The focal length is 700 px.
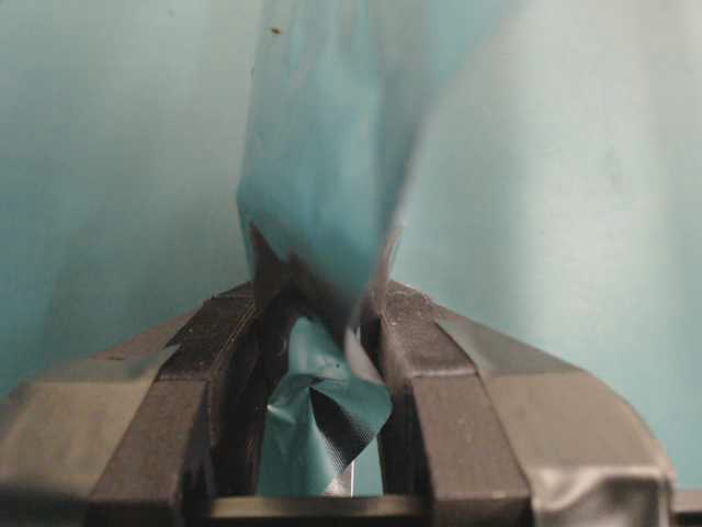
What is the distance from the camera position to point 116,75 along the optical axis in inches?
7.47

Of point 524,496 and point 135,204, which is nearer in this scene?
point 524,496

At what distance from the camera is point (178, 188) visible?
0.174 m

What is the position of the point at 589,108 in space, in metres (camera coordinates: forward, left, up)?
(0.192, -0.069, 0.041)

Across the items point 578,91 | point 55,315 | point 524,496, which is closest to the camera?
point 524,496

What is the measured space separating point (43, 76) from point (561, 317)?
14.9 centimetres

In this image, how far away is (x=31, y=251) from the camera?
0.165 metres

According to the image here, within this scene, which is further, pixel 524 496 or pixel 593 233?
pixel 593 233

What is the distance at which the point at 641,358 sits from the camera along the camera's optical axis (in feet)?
0.526

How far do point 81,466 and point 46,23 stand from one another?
0.167 m

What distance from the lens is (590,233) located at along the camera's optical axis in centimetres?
17.4

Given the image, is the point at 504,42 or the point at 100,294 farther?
the point at 504,42

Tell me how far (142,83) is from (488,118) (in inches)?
3.71

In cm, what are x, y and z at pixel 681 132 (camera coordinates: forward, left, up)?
(19.0, -9.4, 3.5)

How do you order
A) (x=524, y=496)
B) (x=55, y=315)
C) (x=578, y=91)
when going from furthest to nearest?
(x=578, y=91)
(x=55, y=315)
(x=524, y=496)

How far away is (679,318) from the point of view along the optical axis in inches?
6.50

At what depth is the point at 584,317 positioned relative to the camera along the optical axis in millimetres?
164

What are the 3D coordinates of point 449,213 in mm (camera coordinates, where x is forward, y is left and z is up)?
(175, -28, 11)

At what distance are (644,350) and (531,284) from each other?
29 millimetres

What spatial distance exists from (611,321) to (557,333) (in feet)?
0.045

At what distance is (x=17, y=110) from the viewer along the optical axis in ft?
0.602

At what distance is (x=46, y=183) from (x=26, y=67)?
4.0 centimetres

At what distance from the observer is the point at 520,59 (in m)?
0.199
